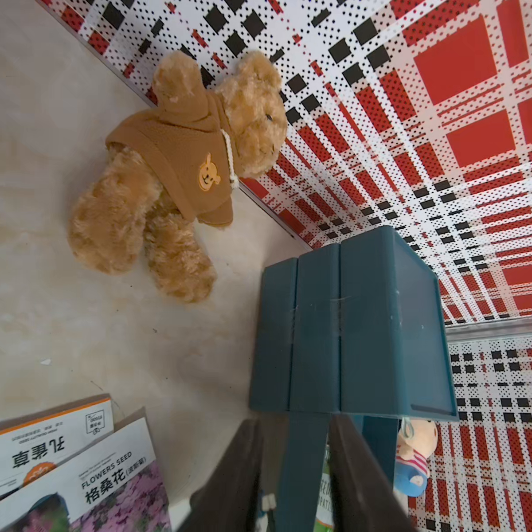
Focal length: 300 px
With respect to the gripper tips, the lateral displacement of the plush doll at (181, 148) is 11.5 cm to the left.
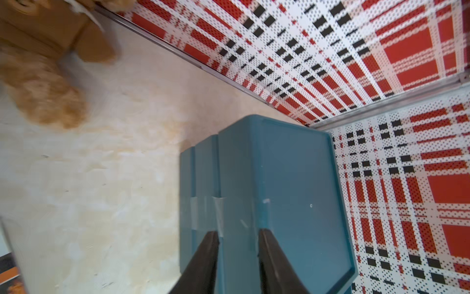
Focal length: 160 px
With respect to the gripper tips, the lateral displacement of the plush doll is 23.7 cm to the left.
